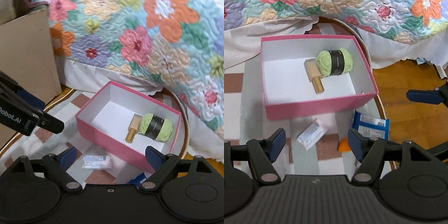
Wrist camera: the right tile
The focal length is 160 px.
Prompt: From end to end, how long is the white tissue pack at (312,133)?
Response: About 75 mm

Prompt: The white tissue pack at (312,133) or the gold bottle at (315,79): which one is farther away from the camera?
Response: The gold bottle

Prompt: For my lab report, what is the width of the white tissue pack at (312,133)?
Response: About 42 mm

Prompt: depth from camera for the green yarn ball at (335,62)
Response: About 445 mm

